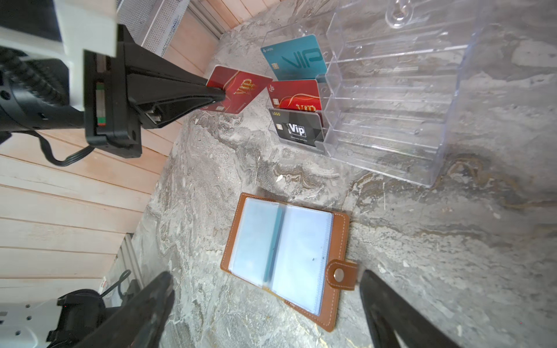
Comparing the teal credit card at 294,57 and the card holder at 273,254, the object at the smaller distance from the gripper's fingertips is the card holder.
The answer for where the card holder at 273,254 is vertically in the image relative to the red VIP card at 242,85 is down.
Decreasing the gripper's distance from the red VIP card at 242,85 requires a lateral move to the left.
